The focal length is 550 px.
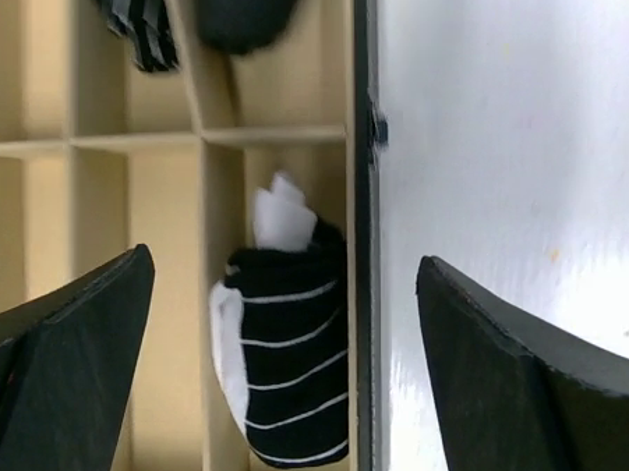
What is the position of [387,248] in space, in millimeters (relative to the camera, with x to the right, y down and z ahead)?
(33, 6, 255)

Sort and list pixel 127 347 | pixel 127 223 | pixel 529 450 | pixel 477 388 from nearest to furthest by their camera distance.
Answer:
pixel 529 450, pixel 477 388, pixel 127 347, pixel 127 223

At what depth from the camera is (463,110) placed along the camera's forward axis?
0.245 metres

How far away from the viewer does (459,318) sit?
0.375 ft

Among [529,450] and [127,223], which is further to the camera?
[127,223]

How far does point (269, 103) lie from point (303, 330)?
10.5 cm

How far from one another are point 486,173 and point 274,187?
9.7 centimetres

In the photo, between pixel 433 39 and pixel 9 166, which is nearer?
pixel 433 39

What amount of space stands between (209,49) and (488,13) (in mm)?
126

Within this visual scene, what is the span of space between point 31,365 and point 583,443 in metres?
0.079

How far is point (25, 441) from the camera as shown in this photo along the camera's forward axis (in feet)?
0.282

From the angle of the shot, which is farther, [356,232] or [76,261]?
[76,261]

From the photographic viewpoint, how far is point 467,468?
4.30 inches

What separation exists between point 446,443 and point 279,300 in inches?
3.87

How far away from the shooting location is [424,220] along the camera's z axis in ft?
0.823

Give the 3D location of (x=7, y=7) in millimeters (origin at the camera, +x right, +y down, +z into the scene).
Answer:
(-159, -118, 270)

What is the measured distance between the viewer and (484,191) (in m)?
0.246

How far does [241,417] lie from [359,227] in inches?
3.45

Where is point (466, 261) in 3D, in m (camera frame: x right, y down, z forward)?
(0.069, 0.011, 0.249)

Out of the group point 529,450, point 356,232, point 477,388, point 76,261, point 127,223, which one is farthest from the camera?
point 127,223

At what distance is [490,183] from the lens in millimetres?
245

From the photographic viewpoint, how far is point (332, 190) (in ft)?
0.771

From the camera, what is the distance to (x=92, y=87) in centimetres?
24.2
